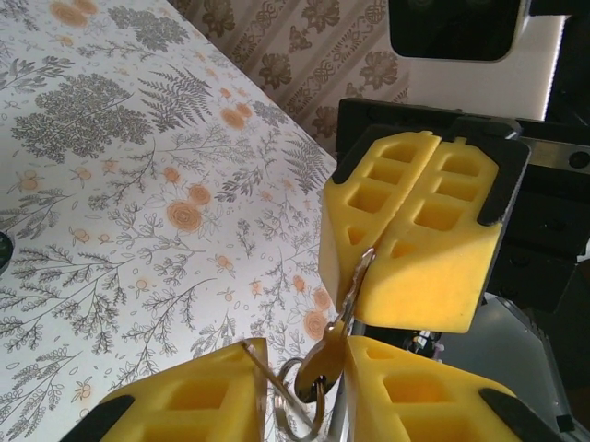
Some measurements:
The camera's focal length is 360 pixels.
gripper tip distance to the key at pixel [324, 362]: 0.7 centimeters
